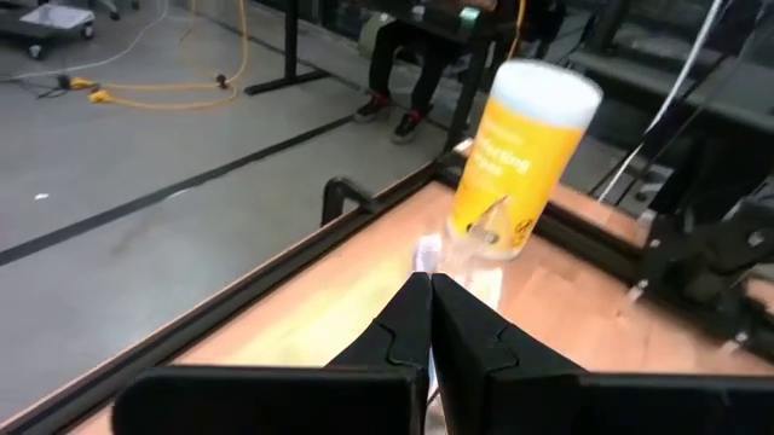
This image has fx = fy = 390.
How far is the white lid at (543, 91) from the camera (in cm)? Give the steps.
Actual size ≈ 10.1 cm
Edge pixels: (496, 76), (595, 108)
Size in the image = √((595 − 496)² + (108 − 76)²) = 104 px
Distance = focal length × actual size ÷ size in the image = 390 × 10.1 ÷ 104 = 37.9 cm
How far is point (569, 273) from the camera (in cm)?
49.6
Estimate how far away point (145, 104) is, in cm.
223.9
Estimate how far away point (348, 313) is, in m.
0.39
